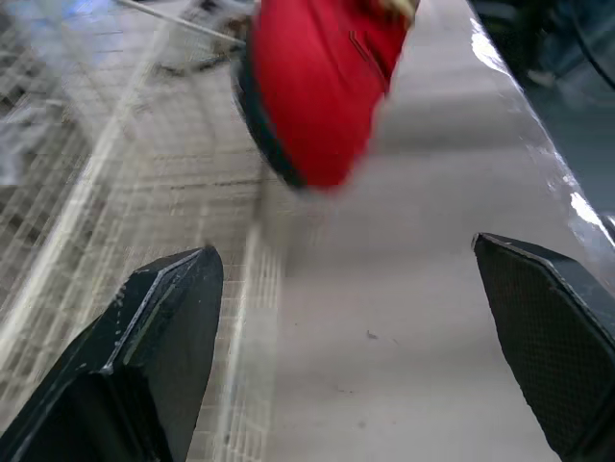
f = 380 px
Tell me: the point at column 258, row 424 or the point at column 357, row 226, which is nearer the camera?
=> point at column 258, row 424
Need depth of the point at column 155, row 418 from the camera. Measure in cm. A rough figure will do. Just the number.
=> 6
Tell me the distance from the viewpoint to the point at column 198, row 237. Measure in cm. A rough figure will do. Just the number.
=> 30
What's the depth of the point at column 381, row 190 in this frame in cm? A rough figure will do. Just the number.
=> 31
